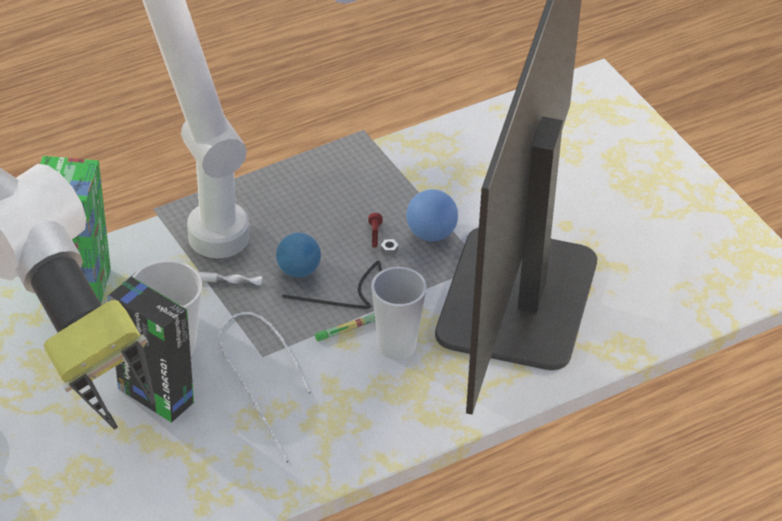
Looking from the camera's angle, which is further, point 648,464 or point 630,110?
point 648,464

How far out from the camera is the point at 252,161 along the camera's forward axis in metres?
3.759

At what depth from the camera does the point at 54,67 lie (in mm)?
3942

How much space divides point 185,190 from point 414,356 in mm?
1314

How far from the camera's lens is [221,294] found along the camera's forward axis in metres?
2.540

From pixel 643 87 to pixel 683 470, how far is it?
95.5 cm

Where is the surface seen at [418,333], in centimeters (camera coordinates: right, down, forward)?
(3.3, 8.8, 246.3)

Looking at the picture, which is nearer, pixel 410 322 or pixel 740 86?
pixel 410 322

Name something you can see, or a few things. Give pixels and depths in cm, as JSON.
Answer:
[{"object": "ball", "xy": [432, 215], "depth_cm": 256.8}]

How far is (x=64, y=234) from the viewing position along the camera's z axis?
2080mm

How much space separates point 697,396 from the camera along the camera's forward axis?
3367 mm

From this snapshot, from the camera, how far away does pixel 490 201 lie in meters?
2.076

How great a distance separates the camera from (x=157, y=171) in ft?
12.253

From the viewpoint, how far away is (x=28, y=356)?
8.068ft

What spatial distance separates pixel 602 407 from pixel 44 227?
1.484m

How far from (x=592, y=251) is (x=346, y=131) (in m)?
1.298

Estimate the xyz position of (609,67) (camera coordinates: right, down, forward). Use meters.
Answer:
(0.310, -0.274, 2.874)

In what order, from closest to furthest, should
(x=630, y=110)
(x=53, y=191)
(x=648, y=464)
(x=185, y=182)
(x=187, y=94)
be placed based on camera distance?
1. (x=53, y=191)
2. (x=187, y=94)
3. (x=630, y=110)
4. (x=648, y=464)
5. (x=185, y=182)
